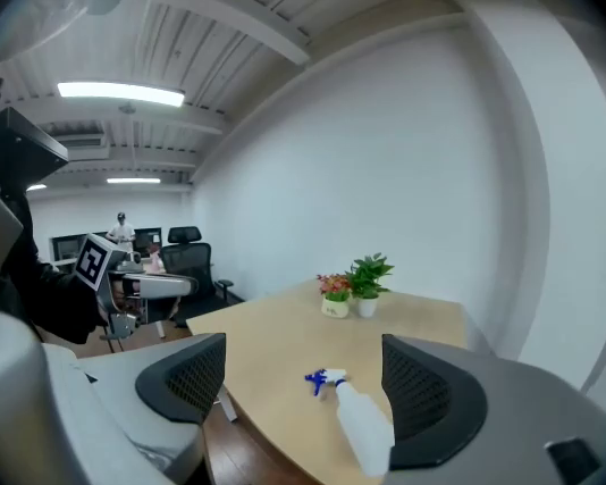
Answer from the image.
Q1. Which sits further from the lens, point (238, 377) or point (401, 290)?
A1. point (401, 290)

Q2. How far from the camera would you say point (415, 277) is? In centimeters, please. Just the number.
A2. 100.0

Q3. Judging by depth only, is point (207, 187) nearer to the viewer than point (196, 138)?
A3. No

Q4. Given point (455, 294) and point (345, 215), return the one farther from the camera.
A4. point (345, 215)

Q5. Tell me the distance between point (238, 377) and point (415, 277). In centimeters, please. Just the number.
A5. 112.6

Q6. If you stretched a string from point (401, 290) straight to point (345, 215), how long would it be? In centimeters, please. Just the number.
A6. 70.4

